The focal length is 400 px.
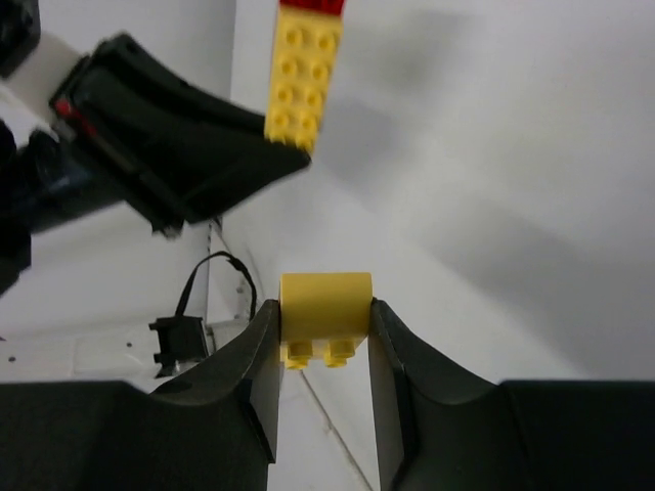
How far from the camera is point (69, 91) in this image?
0.648 ft

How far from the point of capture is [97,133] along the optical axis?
0.204 metres

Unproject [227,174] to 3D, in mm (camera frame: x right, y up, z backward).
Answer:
(-64, 45, -240)

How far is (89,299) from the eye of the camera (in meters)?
0.839

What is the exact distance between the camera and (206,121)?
0.241 metres

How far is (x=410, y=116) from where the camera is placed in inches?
12.31

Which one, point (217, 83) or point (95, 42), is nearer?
point (95, 42)

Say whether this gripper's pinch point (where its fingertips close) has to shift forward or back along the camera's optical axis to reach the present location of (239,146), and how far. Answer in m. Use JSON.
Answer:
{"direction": "forward", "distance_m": 0.080}

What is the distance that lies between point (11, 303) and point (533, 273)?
3.049 feet

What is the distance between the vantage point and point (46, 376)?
1.567ft

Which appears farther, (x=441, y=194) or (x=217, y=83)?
(x=217, y=83)

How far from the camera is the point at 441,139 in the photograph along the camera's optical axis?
287mm

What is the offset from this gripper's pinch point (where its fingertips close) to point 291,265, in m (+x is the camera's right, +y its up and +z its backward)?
(-0.055, 0.002, -0.383)

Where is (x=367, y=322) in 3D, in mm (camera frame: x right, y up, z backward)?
(11, -24, -136)

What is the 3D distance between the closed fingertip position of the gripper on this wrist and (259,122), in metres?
0.145

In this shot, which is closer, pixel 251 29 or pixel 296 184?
pixel 296 184

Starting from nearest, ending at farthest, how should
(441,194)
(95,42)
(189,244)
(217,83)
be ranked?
(441,194)
(95,42)
(217,83)
(189,244)

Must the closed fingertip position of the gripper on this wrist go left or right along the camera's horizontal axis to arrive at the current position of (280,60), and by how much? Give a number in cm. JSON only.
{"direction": "left", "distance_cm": 2.4}

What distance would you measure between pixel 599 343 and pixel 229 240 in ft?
2.164

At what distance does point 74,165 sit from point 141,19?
1.827 feet

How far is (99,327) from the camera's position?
2.886 ft

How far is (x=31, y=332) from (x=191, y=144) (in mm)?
838

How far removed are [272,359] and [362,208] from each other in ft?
0.988

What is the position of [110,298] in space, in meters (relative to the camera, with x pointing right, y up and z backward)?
(-0.484, -0.103, -0.860)

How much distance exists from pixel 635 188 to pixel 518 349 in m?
0.112

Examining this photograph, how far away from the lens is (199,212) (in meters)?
0.252

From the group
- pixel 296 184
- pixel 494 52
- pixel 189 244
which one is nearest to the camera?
pixel 494 52
